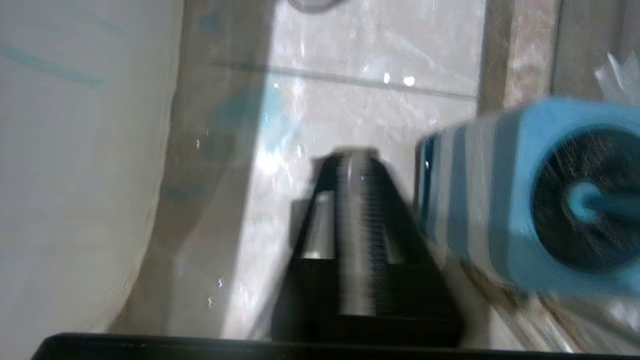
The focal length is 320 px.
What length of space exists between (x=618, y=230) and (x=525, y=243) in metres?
0.043

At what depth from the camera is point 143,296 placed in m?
0.291

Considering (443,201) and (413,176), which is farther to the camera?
(413,176)

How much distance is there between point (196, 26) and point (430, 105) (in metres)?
0.250

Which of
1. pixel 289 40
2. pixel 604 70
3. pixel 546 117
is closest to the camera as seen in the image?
pixel 546 117

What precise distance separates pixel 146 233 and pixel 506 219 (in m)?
0.288

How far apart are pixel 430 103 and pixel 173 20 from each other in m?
0.264

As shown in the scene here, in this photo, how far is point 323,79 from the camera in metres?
0.325

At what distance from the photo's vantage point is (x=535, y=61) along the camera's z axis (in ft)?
0.963

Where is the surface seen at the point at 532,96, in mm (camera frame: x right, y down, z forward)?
(195, -77, 296)

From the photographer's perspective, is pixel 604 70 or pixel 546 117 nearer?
pixel 546 117

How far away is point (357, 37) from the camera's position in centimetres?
32.9

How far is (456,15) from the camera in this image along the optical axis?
336 millimetres

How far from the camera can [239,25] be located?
32.0cm

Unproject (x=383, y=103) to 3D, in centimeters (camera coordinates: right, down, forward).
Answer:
(6.3, -7.8, 32.8)

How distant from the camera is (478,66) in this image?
338 millimetres

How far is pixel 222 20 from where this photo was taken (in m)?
0.318
